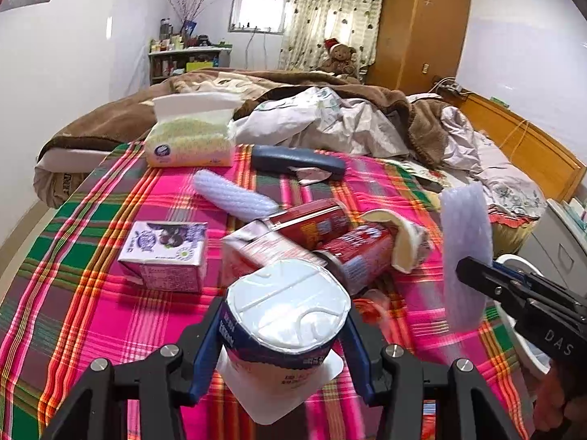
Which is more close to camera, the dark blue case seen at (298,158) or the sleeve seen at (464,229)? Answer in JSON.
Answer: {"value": "sleeve"}
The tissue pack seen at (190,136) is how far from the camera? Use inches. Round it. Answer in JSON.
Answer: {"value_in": 13}
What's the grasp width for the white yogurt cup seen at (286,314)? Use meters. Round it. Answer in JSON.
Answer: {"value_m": 0.05}
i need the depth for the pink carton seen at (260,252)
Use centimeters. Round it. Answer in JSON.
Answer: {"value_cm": 18}
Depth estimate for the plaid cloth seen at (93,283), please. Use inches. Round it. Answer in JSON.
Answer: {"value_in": 7}
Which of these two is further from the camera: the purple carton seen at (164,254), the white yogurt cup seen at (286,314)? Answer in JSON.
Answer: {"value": "purple carton"}
